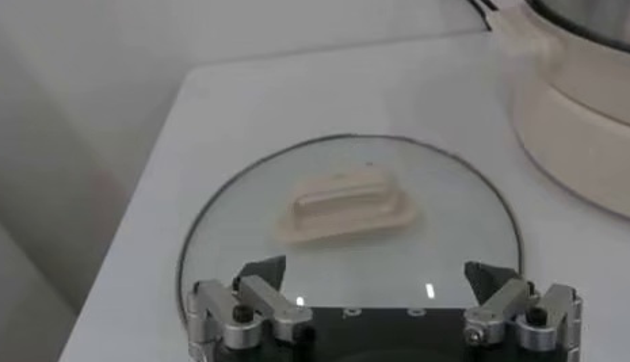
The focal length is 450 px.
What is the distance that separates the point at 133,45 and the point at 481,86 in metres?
0.469

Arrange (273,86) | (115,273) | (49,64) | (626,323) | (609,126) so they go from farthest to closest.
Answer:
1. (49,64)
2. (273,86)
3. (115,273)
4. (609,126)
5. (626,323)

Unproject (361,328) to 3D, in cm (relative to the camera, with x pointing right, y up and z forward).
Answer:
(1.6, -5.0, 15.3)

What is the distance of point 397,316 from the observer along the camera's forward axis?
0.159 meters

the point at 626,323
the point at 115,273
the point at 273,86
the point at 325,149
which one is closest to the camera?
the point at 626,323

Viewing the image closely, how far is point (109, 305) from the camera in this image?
14.22 inches

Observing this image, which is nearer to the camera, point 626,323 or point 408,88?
point 626,323

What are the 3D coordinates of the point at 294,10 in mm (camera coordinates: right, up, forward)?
(-27, 232, 605)

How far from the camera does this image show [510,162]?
1.362ft

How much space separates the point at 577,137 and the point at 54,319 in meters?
0.813

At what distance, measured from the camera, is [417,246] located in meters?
0.348

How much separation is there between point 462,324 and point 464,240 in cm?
20.2

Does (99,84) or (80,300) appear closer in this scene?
(99,84)

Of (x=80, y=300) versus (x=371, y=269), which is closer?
(x=371, y=269)

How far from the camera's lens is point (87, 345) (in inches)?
13.24

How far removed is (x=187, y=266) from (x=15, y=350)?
1.555 feet

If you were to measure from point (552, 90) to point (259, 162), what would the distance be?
281mm

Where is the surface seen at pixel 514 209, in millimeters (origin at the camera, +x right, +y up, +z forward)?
(171, -24, 372)

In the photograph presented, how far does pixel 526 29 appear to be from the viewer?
342mm

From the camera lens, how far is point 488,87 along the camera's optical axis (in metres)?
0.519

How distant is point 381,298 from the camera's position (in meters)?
0.319

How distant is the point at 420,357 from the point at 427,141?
34.5 centimetres

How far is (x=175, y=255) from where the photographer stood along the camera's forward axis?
0.390m
